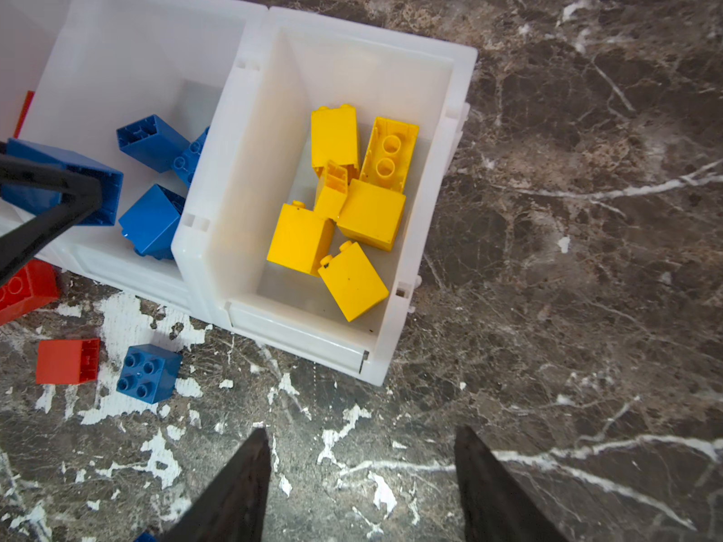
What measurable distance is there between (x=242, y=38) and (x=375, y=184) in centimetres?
11.2

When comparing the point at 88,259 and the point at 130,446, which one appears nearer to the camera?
the point at 88,259

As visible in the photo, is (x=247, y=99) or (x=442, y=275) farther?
(x=442, y=275)

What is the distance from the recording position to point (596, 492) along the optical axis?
0.653 ft

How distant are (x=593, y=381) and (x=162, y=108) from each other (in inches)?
14.86

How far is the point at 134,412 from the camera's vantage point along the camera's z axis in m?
0.240

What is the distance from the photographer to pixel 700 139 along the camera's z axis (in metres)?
0.215

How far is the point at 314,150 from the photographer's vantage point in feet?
0.686

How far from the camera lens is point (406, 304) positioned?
0.487 ft

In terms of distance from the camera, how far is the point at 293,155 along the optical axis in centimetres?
23.0

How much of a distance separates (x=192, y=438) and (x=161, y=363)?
60mm

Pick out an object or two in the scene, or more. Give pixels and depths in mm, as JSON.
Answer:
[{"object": "marble table", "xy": [586, 281], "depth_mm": 214}, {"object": "yellow bin", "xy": [351, 46], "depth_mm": 170}]

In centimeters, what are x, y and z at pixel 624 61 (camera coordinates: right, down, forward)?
(19.6, -14.6, 22.7)

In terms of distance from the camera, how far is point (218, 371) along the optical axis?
236 millimetres

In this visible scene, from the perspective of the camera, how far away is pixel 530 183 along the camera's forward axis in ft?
0.739

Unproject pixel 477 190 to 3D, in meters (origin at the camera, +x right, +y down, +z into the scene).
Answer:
(0.087, -0.056, 0.229)

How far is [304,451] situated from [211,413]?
0.077 m

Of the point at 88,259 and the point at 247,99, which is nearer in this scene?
the point at 247,99
